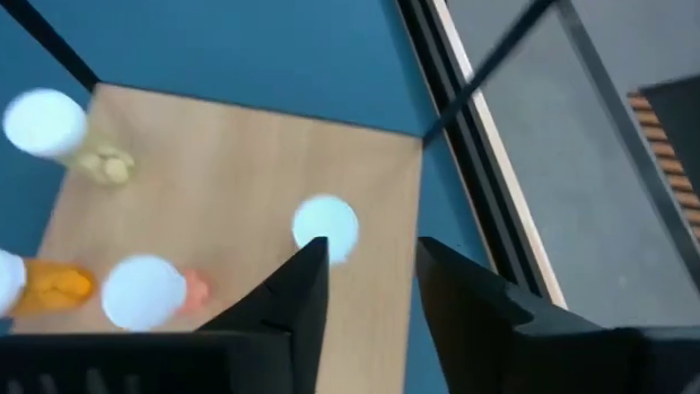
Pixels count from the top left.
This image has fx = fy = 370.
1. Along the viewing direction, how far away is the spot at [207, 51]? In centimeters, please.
26.9 centimeters
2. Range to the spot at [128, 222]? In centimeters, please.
19.0 centimeters
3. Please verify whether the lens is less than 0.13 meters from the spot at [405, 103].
No
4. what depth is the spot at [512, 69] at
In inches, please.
50.4 inches
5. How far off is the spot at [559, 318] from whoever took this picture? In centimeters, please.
6.3 centimeters
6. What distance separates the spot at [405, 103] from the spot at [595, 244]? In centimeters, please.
111.3 centimeters
